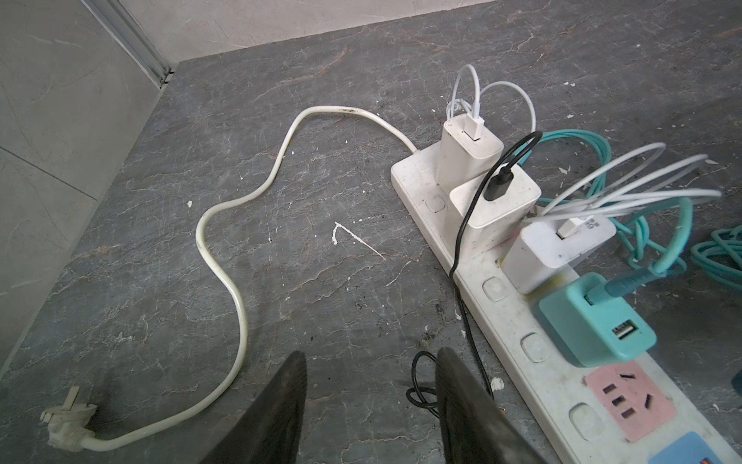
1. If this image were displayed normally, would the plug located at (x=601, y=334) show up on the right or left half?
right
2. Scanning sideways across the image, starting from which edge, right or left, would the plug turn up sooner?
right
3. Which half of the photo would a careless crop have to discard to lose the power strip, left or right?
right
